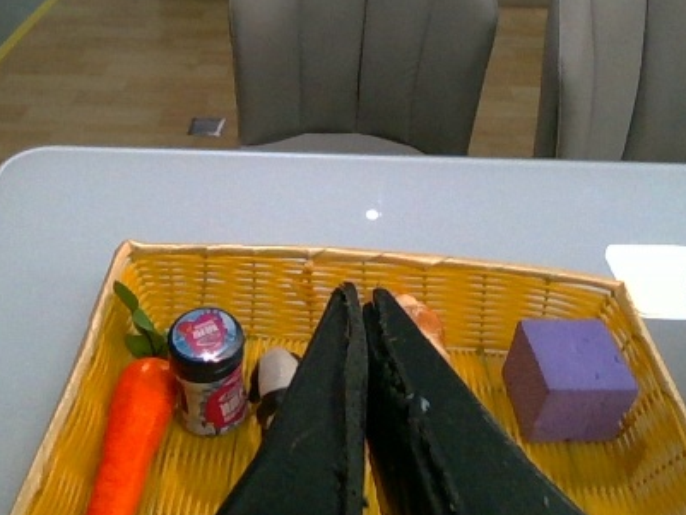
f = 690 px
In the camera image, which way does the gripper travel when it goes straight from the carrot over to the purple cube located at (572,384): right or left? Right.
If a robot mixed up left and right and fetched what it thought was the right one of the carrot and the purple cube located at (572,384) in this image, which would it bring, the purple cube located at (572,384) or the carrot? The carrot.
